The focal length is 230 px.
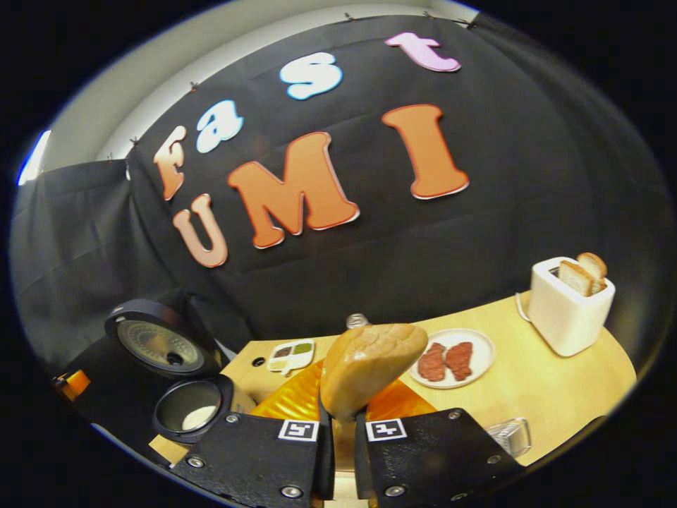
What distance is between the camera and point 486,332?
45.4 centimetres

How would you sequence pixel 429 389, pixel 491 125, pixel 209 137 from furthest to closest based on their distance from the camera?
pixel 209 137
pixel 491 125
pixel 429 389

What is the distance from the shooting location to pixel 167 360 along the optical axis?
1.047 ft

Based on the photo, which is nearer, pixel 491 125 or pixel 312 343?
pixel 491 125

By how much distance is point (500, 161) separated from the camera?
45.9 cm

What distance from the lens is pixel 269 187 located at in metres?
0.634

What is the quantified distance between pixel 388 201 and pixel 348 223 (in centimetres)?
13.3

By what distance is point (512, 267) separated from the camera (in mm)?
543

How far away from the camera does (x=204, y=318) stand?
84.1 centimetres

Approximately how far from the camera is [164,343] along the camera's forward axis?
1.003 ft

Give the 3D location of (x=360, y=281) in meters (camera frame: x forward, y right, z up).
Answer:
(0.675, 0.065, -0.093)

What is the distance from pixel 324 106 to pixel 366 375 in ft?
2.268

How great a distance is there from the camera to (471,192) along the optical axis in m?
0.517

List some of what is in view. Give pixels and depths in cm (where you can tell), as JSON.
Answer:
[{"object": "clear ribbed container", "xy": [510, 434]}, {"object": "white toaster", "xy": [567, 307]}, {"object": "small sauce dish", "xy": [290, 355], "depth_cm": 63.1}, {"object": "cooker", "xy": [168, 357], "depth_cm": 31.9}]

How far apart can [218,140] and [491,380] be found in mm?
1071

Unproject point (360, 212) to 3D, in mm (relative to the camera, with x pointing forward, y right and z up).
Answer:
(607, 61, 128)

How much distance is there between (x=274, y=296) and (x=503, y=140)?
0.947 metres

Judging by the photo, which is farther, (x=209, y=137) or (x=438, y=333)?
(x=209, y=137)
